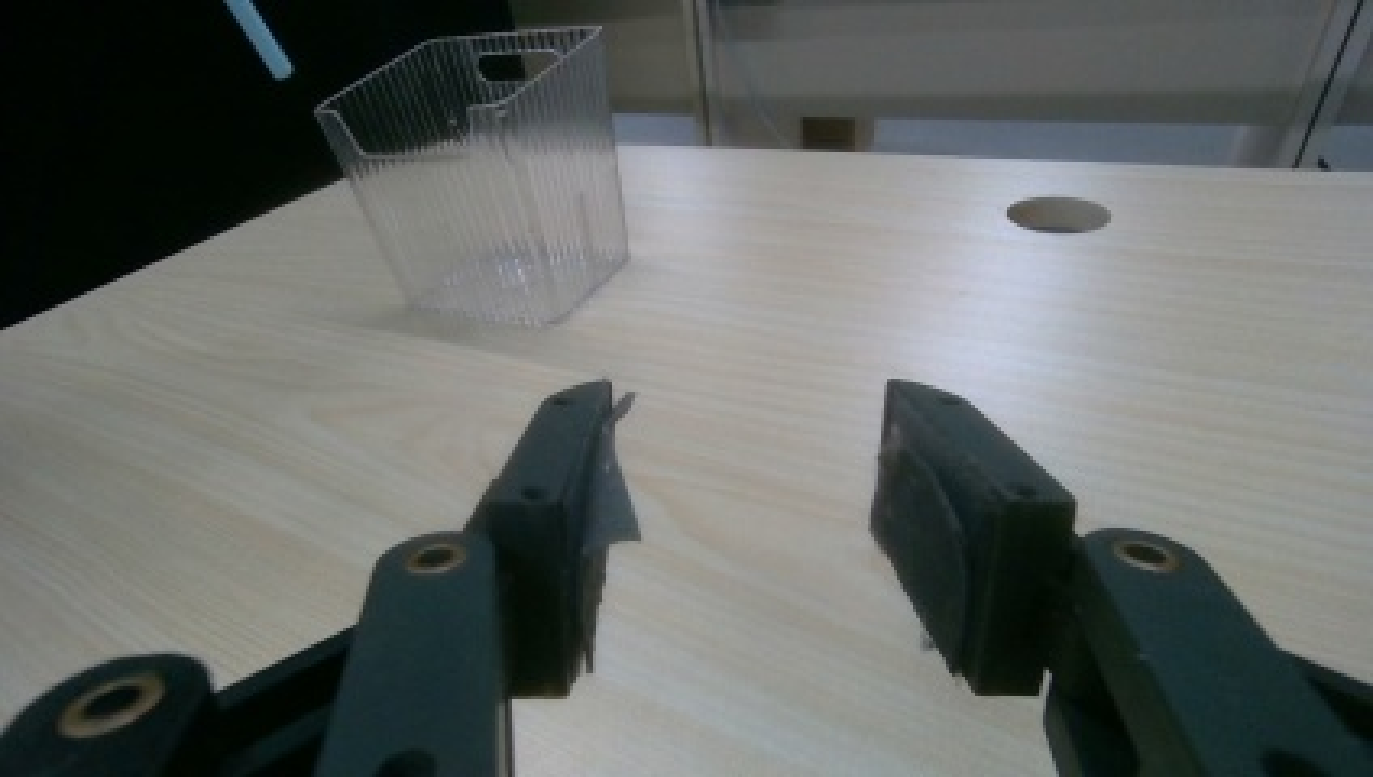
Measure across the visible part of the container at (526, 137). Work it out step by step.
Physical size: about 12.3 cm
Edge pixels: (362, 198), (616, 165)
Size in pixels = sqrt((616 - 362)^2 + (198 - 165)^2) = 256 px
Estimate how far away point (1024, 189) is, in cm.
40.2
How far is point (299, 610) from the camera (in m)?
0.22
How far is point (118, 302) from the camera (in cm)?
42.5
